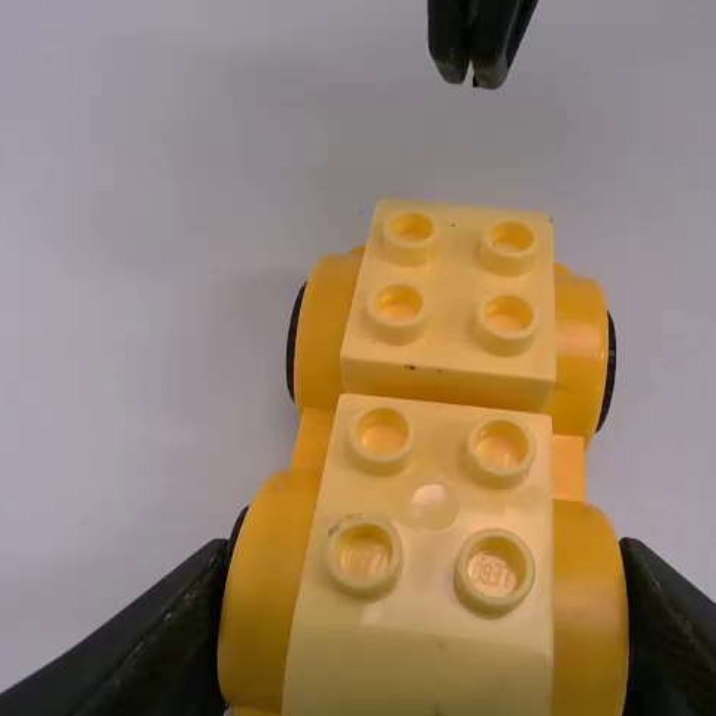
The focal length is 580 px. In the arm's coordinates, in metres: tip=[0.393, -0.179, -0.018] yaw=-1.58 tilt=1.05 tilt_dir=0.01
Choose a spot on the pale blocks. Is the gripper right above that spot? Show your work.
Pale blocks: at (434, 510)
Where the gripper would land: (415, 574)
Gap right in the image ≈ 0.003 m
Gap up in the image ≈ 0.001 m
Image right, in the arm's axes = (cos(yaw), sin(yaw)) = (cos(-1.58), sin(-1.58)) = (-0.009, -1.000)
Image up, in the arm's axes = (-sin(yaw), cos(yaw)) = (1.000, -0.009)
Move = gap right · image right + gap up · image up = 0.003 · (-0.009, -1.000) + 0.001 · (1.000, -0.009) = (0.001, -0.003) m
Goal = tip + move = (0.393, -0.179) + (0.001, -0.003) = (0.394, -0.182) m
Distance to move = √(0.001² + (-0.003)²) = 0.003 m
Lined up (within 0.02 m)? 0.003 < 0.02, so yes
